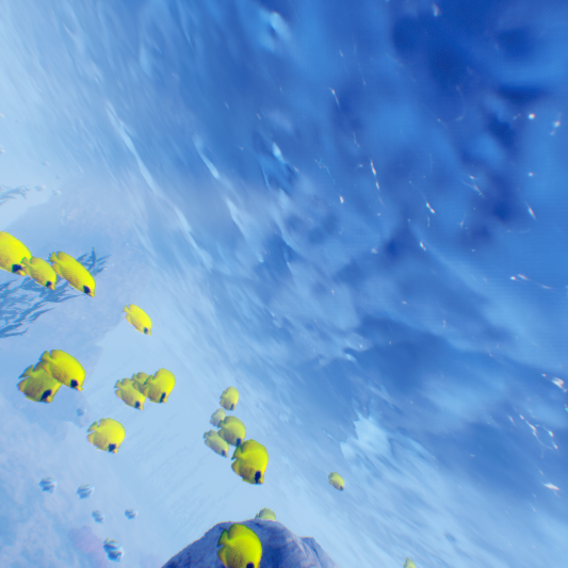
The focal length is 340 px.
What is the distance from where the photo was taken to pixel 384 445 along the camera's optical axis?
51.0 feet

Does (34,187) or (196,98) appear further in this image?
(34,187)

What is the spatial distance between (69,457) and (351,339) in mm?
23499

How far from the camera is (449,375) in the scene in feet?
32.7

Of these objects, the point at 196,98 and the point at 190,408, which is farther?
the point at 190,408

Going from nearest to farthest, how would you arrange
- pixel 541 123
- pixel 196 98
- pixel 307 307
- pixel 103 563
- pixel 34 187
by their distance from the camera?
pixel 541 123 < pixel 196 98 < pixel 307 307 < pixel 103 563 < pixel 34 187

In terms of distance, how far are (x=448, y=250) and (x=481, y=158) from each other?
2.16 m

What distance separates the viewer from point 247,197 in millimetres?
12967

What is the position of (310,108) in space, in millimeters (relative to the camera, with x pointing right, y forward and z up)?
(671, 8742, 4345)

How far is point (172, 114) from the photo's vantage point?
13.8 m

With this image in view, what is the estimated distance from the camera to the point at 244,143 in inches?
449

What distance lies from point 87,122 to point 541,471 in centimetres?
2741

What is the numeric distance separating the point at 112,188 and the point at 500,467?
2767 centimetres

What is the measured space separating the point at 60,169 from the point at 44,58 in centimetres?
1711

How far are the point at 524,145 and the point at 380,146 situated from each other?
2848mm

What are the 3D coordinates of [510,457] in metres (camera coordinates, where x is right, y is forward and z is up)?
(6.83, 9.83, -5.23)

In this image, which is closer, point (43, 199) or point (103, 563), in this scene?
point (103, 563)

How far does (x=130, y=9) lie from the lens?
12.2 m

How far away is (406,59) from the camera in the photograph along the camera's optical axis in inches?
258

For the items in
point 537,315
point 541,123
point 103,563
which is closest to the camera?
point 541,123

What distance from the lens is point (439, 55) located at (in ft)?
20.1

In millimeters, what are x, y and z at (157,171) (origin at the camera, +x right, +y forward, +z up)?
(-6438, 17851, 5699)

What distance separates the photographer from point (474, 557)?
584 inches
